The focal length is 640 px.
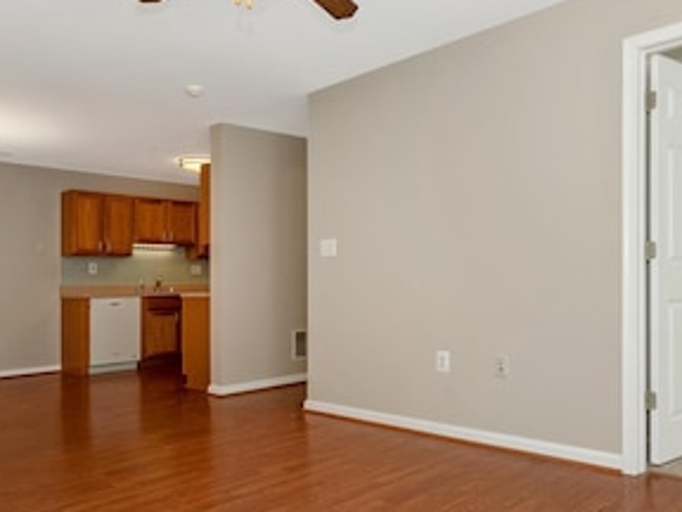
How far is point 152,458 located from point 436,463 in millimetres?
1599

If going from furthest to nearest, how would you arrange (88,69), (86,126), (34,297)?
(34,297) > (86,126) > (88,69)

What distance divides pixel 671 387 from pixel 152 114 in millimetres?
4267

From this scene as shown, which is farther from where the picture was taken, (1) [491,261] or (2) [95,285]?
(2) [95,285]

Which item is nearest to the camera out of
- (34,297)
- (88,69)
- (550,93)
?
(550,93)

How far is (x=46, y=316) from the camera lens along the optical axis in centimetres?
727

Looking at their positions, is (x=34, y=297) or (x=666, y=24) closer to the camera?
(x=666, y=24)

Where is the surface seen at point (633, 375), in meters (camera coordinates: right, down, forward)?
(1.45, 0.60, 3.18)

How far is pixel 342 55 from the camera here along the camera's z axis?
13.6 feet

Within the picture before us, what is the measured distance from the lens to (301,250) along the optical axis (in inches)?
244

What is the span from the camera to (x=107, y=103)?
4.95 m

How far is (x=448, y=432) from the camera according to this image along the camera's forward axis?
3938mm

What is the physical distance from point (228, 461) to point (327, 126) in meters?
2.54

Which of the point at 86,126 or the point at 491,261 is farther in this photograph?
the point at 86,126

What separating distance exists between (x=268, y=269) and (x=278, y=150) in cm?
113

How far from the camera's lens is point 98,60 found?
4064 millimetres

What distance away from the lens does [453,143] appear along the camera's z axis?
3.99m

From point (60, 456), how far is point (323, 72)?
2.98 metres

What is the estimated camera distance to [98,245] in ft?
24.8

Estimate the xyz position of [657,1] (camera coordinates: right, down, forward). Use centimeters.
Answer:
(150, -120, 314)

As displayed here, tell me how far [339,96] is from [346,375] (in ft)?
6.70

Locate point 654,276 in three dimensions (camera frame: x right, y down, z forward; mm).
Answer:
(1579, 108, 3262)

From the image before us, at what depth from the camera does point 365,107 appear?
4.55 metres
